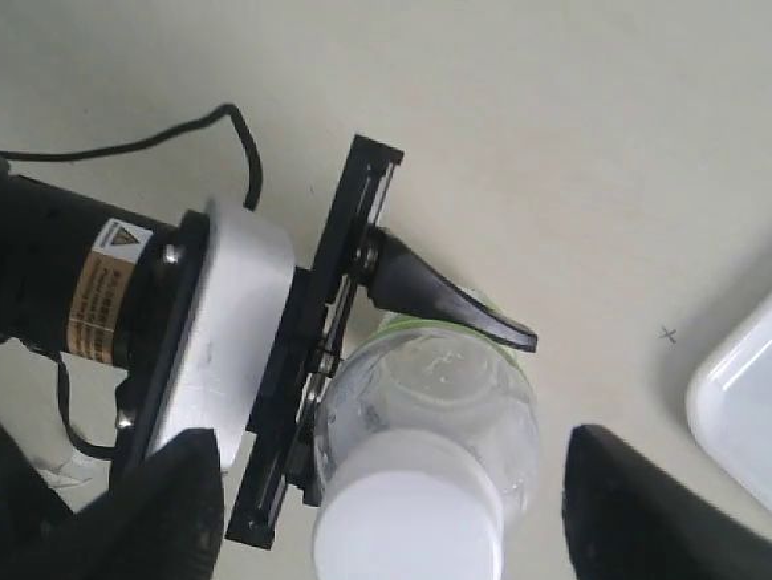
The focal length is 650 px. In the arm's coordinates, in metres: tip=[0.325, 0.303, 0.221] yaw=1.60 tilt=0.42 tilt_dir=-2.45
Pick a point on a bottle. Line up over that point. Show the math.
Bottle: at (426, 432)
Going straight down, the gripper lands at: (419, 448)
Offset right in the image ~ -0.001 m
Offset up in the image ~ 0.001 m
Image right, in the arm's axes = (cos(yaw), sin(yaw)) = (cos(1.60), sin(1.60)) = (-0.029, 1.000)
Image up, in the arm's axes = (-sin(yaw), cos(yaw)) = (-1.000, -0.029)
Move = offset right * image right + offset up * image up = -0.001 * (-0.029, 1.000) + 0.001 * (-1.000, -0.029) = (-0.001, -0.001) m
Goal = tip + move = (0.325, 0.303) + (-0.001, -0.001) = (0.324, 0.302) m
Distance to move = sqrt((-0.001)**2 + (-0.001)**2) = 0.001 m
Lined up before the move (within 0.02 m)? 0.001 < 0.02, so yes
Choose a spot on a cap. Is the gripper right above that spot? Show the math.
Cap: at (409, 523)
Going straight down, the gripper lands at: (419, 448)
Offset right in the image ~ 0.000 m
Offset up in the image ~ -0.013 m
Image right, in the arm's axes = (cos(yaw), sin(yaw)) = (cos(1.60), sin(1.60)) = (-0.029, 1.000)
Image up, in the arm's axes = (-sin(yaw), cos(yaw)) = (-1.000, -0.029)
Move = offset right * image right + offset up * image up = 0.000 * (-0.029, 1.000) + (-0.013) * (-1.000, -0.029) = (0.013, 0.000) m
Goal = tip + move = (0.325, 0.303) + (0.013, 0.000) = (0.338, 0.303) m
Distance to move = sqrt(0.013**2 + 0.000**2) = 0.013 m
Lined up (within 0.02 m)? 0.013 < 0.02, so yes
